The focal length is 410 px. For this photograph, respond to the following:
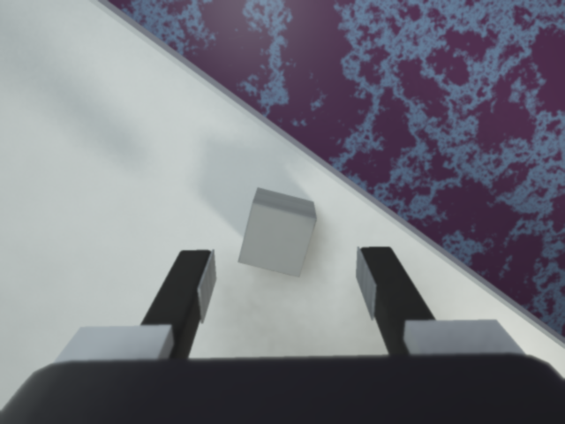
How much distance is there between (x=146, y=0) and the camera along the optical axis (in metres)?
0.744

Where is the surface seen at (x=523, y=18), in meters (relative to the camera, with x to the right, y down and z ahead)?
(0.436, -0.352, 0.738)

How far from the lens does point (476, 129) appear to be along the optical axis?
0.798 metres

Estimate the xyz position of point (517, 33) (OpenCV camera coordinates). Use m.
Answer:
(0.431, -0.328, 0.745)

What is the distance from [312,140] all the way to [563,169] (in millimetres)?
507

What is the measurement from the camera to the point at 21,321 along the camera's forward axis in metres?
0.221

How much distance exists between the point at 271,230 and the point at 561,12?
0.841 metres

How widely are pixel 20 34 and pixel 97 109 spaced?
0.142 feet

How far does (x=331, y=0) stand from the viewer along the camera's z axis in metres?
0.737

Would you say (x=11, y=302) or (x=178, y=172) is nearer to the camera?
(x=178, y=172)

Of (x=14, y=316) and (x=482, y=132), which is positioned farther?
(x=482, y=132)

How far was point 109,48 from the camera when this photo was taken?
17.9cm

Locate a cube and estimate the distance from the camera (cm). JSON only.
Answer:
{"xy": [278, 232], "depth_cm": 17.2}

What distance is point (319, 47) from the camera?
761 mm

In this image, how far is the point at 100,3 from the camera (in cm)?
17.5

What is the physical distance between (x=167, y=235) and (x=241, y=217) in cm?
3.9

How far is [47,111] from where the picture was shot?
0.187 metres

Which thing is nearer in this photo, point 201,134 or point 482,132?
point 201,134
